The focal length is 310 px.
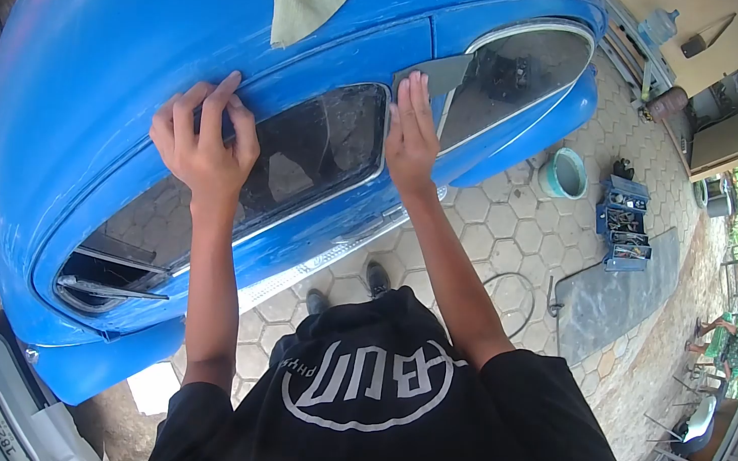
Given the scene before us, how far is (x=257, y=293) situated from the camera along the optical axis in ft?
3.977

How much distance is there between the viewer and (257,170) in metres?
0.416

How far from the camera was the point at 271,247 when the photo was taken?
25.07 inches

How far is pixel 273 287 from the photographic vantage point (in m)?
1.251

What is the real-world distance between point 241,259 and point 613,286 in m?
2.274

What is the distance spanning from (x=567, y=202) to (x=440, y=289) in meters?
1.729

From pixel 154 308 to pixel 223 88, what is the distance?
66.1 centimetres

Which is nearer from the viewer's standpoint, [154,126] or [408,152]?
[154,126]

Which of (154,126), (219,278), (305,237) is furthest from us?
(305,237)

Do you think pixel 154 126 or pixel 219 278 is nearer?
pixel 154 126

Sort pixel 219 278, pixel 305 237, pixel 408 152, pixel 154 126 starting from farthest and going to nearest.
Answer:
pixel 305 237 > pixel 408 152 > pixel 219 278 > pixel 154 126

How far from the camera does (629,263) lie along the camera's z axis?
5.250ft

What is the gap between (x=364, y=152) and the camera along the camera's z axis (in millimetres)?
539

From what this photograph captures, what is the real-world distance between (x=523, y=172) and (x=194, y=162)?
181.6cm

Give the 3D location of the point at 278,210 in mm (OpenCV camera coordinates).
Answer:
(-173, -38, 576)

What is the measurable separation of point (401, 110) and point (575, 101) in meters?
1.064

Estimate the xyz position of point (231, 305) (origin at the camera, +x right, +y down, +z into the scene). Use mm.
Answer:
(-170, 94, 353)

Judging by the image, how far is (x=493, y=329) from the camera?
379 millimetres

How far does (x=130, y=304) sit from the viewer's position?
1.822 feet

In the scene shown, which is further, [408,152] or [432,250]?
[432,250]

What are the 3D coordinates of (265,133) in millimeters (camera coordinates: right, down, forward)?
(-126, -119, 354)

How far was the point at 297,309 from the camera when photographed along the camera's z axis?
143.8 centimetres

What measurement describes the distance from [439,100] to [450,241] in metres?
0.199
